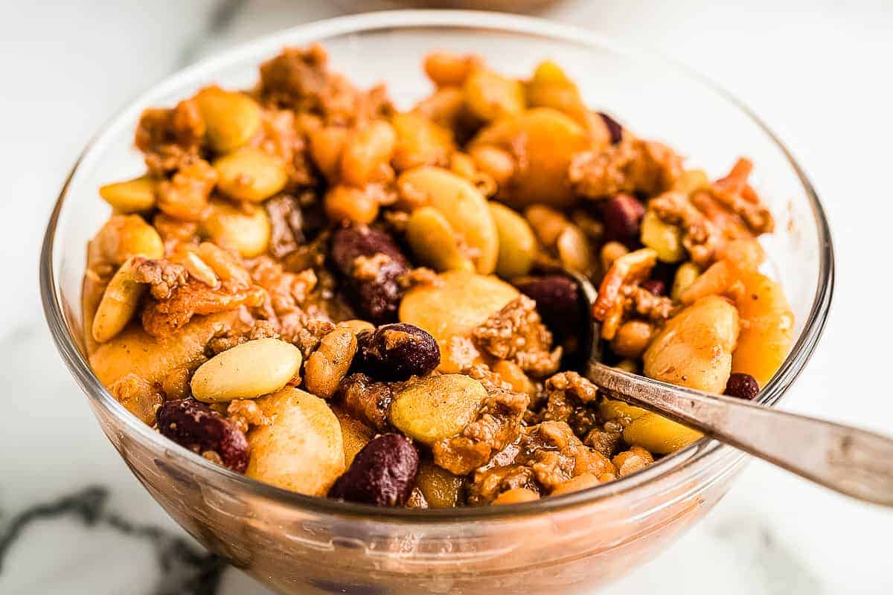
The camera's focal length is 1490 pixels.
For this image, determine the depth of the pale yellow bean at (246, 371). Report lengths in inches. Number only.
9.3
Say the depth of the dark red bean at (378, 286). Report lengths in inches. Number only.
10.6
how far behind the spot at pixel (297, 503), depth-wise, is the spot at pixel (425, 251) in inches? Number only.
2.6
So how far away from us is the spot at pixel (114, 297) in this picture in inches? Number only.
9.9
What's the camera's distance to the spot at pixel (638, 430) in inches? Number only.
9.6
